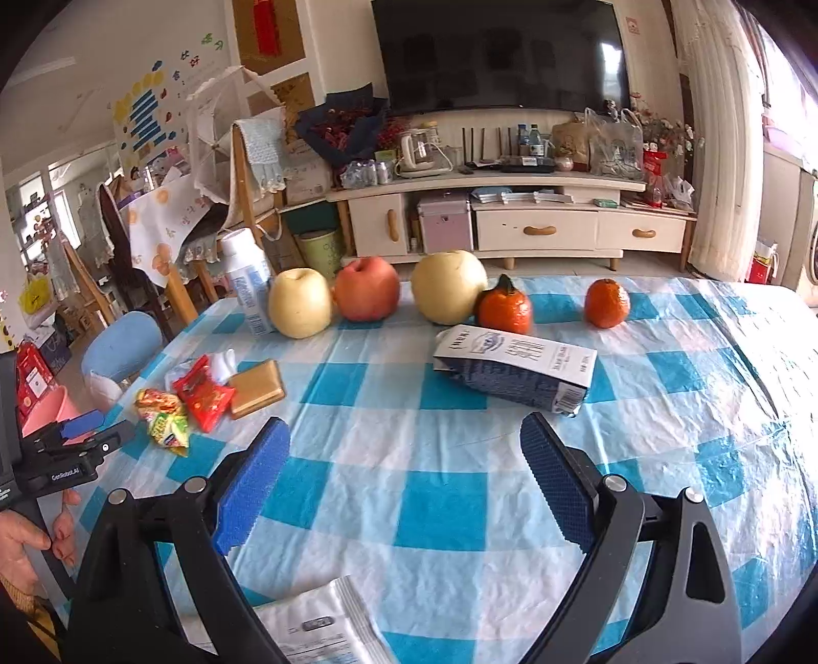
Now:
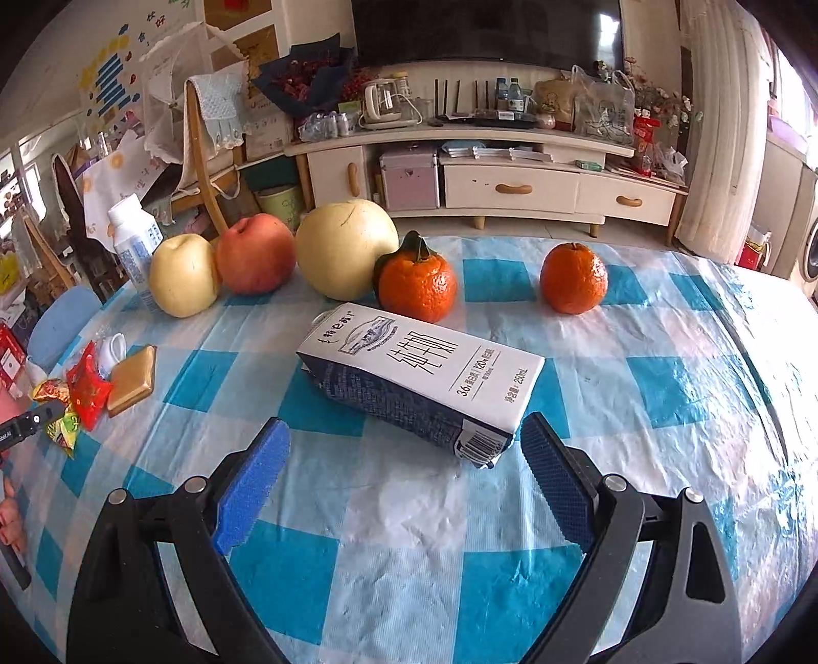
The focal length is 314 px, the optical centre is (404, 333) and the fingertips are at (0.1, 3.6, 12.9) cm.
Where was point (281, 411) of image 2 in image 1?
[423, 400]
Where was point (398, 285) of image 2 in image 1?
[496, 311]
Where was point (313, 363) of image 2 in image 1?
[453, 362]
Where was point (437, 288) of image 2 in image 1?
[523, 312]
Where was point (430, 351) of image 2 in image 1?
[530, 349]
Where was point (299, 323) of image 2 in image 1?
[413, 341]
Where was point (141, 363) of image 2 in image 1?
[267, 373]
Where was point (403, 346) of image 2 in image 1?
[512, 347]
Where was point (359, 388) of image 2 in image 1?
[489, 375]
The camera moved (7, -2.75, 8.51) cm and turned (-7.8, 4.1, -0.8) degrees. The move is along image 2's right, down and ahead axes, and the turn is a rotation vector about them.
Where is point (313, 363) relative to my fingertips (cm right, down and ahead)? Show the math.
In image 1: (453, 362)
Lens distortion: small
With the camera's turn undone = (453, 362) rotated by (7.8, -4.1, 0.8) degrees = (430, 320)
Shift in x = 430 - 313 = 117 px
Pixels from centre = 430 - 404 = 26 px
Depth = (focal length * move right - pixels from centre * move ahead) / shift = (314 * 7 - 26 * 8.51) / 117 = (2198 - 221.26) / 117 = 1976.74 / 117 = 16.9 cm
Right of the camera ~ -5.1 cm
Down from the camera ~ 1.7 cm
From the fingertips = (right, down, depth) - fingertips = (-5.1, 1.7, 16.9) - (0.1, 3.6, 12.9) = (-5.2, -1.9, 4.0) cm
Between the fingers? no
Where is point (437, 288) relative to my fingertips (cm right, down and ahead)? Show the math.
In image 1: (523, 312)
Lens distortion: too large to triangulate
Estimated depth ~ 19.4 cm
Right of the camera = (x - centre x) * depth / focal length = (437 - 404) * 19.4 / 314 = 2.0 cm
Down from the camera = (y - centre y) * depth / focal length = (288 - 333) * 19.4 / 314 = -2.8 cm
From the fingertips = (right, down, depth) - fingertips = (2.0, -2.8, 19.4) - (0.1, 3.6, 12.9) = (1.9, -6.4, 6.5) cm
Between the fingers? no
